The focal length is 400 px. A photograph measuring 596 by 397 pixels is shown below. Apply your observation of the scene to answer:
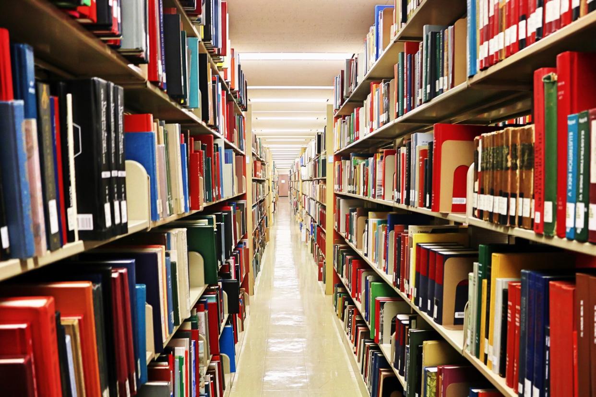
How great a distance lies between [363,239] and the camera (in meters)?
3.06

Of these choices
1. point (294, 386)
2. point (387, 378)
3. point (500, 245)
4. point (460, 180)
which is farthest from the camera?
point (294, 386)

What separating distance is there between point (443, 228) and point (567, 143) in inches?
46.1

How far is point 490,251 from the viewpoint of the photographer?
1189mm

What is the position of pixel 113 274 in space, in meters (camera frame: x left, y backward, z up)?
(0.45, -0.98, -0.19)

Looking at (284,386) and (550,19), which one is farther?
(284,386)

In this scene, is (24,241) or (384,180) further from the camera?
(384,180)

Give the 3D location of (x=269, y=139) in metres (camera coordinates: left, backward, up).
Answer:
(0.88, -12.34, 1.81)

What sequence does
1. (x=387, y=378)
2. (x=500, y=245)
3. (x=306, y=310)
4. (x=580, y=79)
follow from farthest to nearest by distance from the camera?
(x=306, y=310) → (x=387, y=378) → (x=500, y=245) → (x=580, y=79)

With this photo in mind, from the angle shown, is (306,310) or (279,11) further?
(306,310)

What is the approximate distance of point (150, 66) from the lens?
4.34 feet

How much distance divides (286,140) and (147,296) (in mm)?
11737

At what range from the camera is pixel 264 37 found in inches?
151

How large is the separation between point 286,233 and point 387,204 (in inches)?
334

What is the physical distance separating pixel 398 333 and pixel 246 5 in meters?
2.68

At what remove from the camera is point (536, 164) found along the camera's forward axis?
3.05 feet

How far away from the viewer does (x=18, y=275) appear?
39.1 inches

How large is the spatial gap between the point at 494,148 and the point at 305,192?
8.06 m

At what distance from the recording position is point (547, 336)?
3.03ft

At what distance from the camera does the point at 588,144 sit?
0.78 m

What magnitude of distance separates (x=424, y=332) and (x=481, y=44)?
1190mm

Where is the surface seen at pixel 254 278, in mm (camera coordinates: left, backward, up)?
(567, -5168, -1031)

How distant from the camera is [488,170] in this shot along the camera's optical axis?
3.83 ft
